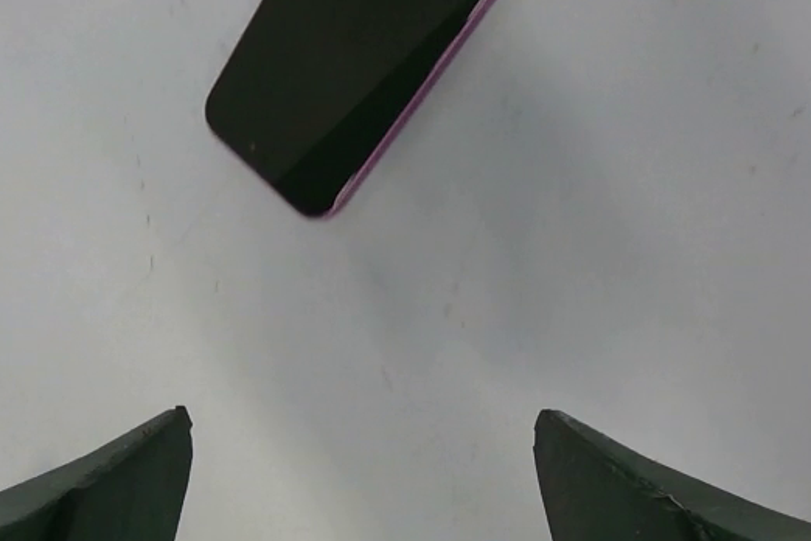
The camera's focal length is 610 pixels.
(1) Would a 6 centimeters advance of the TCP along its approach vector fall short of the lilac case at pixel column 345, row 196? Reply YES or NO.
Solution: YES
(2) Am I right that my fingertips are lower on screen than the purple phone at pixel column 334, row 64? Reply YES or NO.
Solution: YES.
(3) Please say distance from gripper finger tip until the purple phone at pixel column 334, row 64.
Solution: Around 13.7 centimeters to the purple phone at pixel column 334, row 64.
